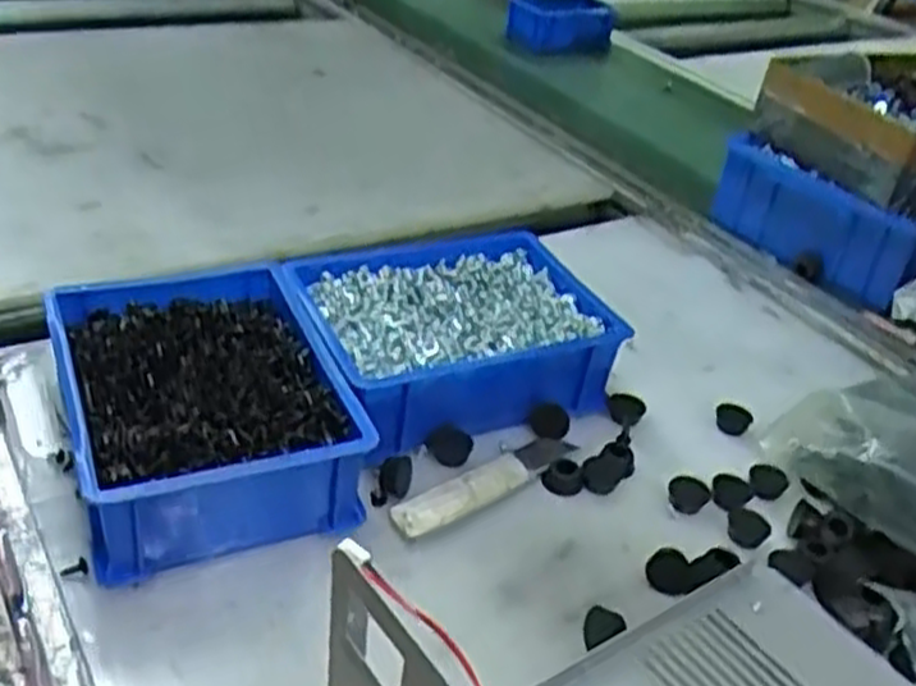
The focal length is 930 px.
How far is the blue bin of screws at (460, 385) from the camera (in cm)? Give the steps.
Edges: (338, 367), (606, 304)
True size across the view ~ 18.6 cm
Apparent size = sqrt((606 - 338)**2 + (367 - 304)**2) = 275 px
Depth = focal length * true size / apparent size = 930 * 18.6 / 275 = 62.9 cm
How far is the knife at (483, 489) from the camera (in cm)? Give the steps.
Edges: (395, 527), (571, 444)
True size across the view ~ 11.6 cm
Apparent size = sqrt((571 - 395)**2 + (527 - 444)**2) = 195 px
Depth = focal length * true size / apparent size = 930 * 11.6 / 195 = 55.3 cm
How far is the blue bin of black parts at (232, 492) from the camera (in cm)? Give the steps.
Edges: (76, 484), (373, 425)
True size across the view ~ 17.6 cm
Apparent size = sqrt((373 - 76)**2 + (484 - 425)**2) = 303 px
Depth = focal length * true size / apparent size = 930 * 17.6 / 303 = 54.0 cm
